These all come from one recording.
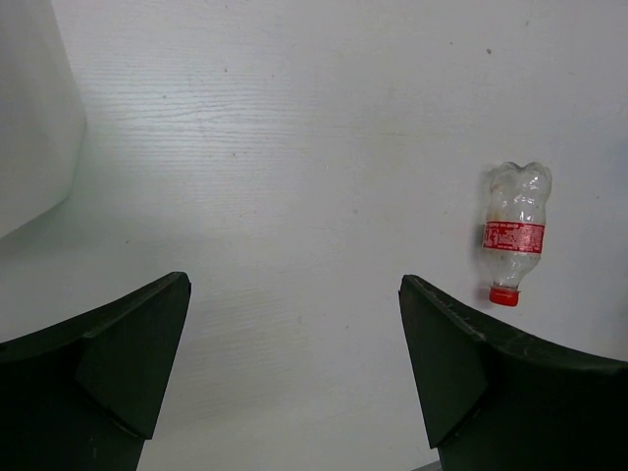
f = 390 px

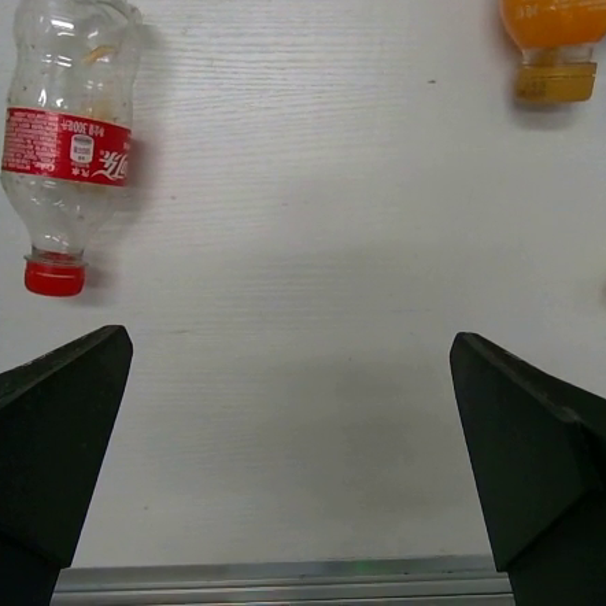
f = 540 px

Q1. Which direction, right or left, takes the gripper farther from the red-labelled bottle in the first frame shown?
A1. Left

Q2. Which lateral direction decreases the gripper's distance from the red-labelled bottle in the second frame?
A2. Left

